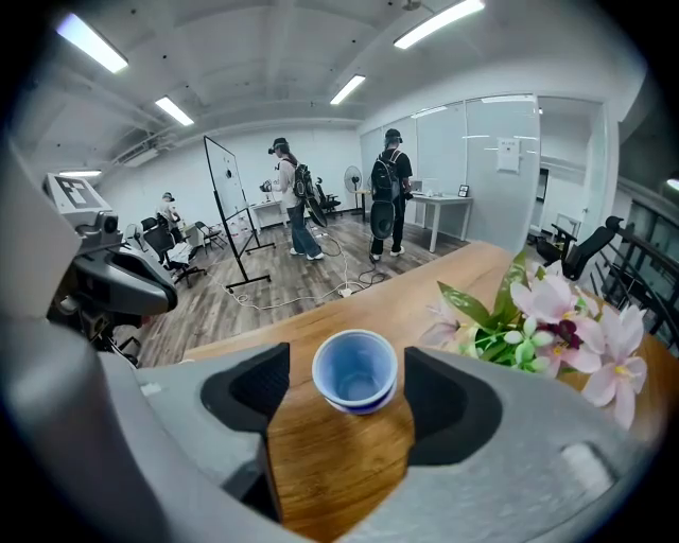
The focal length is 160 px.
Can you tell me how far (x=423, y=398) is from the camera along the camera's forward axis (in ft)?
0.202

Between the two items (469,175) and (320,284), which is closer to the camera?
(320,284)

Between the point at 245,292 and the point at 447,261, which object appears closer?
the point at 447,261

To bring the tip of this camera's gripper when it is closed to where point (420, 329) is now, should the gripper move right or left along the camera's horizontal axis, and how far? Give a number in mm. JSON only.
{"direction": "right", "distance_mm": 143}

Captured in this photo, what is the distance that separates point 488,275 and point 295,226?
215.8cm

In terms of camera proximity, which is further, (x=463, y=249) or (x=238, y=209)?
(x=238, y=209)

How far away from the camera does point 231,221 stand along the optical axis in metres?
3.522

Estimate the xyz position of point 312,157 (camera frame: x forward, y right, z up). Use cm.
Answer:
(394.7, -86.6, 309.3)

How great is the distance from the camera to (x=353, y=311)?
318 mm

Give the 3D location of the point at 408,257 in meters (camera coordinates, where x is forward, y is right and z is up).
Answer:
(2.123, 0.906, 0.145)

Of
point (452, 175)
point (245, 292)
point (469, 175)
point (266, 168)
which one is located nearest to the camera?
point (245, 292)

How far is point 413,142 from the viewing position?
2.694 metres

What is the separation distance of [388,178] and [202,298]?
8.764 ft

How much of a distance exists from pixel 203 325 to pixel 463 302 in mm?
2018

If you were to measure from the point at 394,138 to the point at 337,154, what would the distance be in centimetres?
336.9

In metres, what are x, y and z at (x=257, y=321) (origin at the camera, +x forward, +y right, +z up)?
(1.321, -0.784, -0.495)

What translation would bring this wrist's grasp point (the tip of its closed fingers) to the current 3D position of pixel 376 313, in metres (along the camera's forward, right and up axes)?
(0.199, 0.071, -0.037)

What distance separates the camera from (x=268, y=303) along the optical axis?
1540 mm

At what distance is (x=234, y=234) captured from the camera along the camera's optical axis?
143.17 inches

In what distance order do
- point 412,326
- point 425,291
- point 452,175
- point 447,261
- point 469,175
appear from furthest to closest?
1. point 452,175
2. point 469,175
3. point 447,261
4. point 425,291
5. point 412,326

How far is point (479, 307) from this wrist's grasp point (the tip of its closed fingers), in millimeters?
168

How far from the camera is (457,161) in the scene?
2.091 m

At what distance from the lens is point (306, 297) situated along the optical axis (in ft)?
5.199

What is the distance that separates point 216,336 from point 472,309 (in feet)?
5.708

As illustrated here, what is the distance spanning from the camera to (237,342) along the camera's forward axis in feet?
0.879

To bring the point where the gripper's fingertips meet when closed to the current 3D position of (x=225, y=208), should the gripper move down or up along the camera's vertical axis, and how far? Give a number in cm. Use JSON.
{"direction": "up", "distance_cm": 69.7}

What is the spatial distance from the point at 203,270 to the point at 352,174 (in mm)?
4466
